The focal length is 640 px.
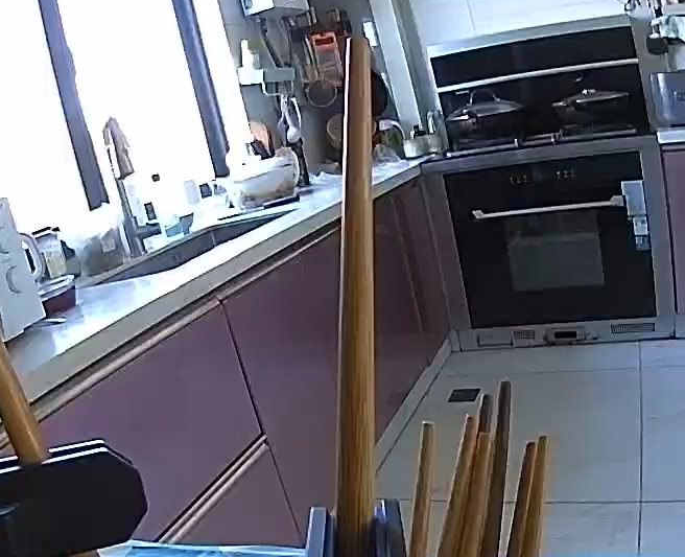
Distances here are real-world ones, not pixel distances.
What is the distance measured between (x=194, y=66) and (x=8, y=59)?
0.91 meters

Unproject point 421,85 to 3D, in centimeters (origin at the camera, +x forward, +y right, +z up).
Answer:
(283.4, 35.4, 89.0)

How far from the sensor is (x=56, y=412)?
846mm

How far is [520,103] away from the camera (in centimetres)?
244.7

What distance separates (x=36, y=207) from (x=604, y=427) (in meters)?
1.78

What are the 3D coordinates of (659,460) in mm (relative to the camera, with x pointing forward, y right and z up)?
(1564, 878, -477)

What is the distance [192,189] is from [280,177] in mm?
341

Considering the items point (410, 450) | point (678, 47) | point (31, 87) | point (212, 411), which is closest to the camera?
point (212, 411)

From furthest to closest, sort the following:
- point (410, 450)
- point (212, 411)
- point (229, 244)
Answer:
point (410, 450) > point (229, 244) > point (212, 411)

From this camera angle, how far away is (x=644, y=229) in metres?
2.15

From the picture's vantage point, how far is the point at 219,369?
1.23 meters

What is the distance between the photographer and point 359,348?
12.8 cm

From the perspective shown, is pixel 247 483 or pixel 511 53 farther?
pixel 511 53

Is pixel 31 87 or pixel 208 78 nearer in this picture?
pixel 31 87

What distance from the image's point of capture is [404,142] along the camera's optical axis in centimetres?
274.0

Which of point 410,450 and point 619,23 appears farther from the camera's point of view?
point 619,23

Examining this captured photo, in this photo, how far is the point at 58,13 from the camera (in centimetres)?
174.9

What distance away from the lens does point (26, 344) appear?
99.8 cm

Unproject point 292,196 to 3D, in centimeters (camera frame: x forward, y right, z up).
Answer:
(208.6, -16.1, 26.7)

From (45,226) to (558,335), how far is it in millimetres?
1873

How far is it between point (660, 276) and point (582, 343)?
0.42 m

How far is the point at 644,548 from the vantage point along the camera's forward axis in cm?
126.3

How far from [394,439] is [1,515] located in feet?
6.49
